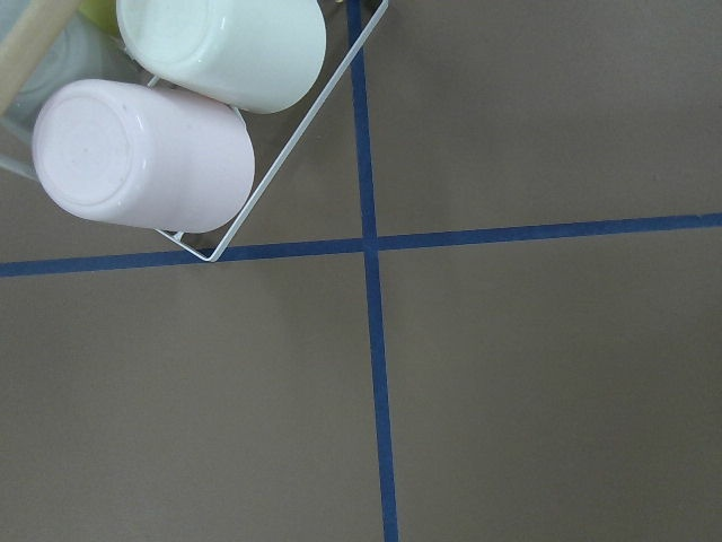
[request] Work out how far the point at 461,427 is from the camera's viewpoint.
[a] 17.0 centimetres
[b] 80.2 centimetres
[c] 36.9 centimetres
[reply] [c] 36.9 centimetres
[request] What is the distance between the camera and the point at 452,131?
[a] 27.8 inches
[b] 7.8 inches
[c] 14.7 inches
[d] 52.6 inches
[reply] [c] 14.7 inches
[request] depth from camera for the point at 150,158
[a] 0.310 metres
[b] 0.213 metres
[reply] [b] 0.213 metres
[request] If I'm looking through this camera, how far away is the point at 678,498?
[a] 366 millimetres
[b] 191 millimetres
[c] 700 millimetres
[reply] [a] 366 millimetres
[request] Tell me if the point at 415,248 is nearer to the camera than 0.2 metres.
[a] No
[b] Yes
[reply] [a] No
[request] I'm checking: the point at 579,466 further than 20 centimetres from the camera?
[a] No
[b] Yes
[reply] [b] Yes
